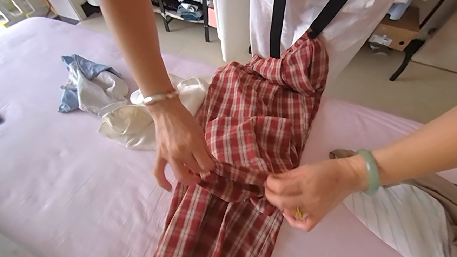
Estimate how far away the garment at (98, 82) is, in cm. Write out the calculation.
Endpoints: (60, 87), (128, 87)
Physical span ≈ 20.7 cm
Span in the image = 128 − 60 = 68 px
Focal length ≈ 200 px
Depth = focal length × physical span / span in the image = 200 × 20.7 / 68 = 60.9 cm
